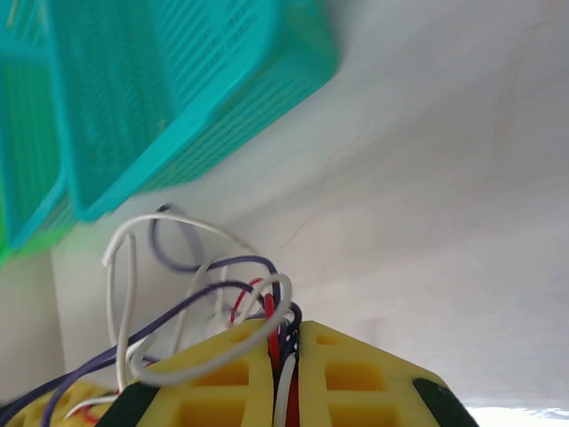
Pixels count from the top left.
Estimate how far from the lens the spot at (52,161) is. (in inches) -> Looks like 20.7 inches.
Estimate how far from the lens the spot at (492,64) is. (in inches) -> Looks like 6.9 inches.
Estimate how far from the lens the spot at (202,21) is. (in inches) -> Looks like 13.2 inches.
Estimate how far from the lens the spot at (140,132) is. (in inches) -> Looks like 13.6 inches.
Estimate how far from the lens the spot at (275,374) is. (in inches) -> Looks like 2.6 inches.
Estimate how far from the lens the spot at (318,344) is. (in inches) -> Looks like 3.0 inches.
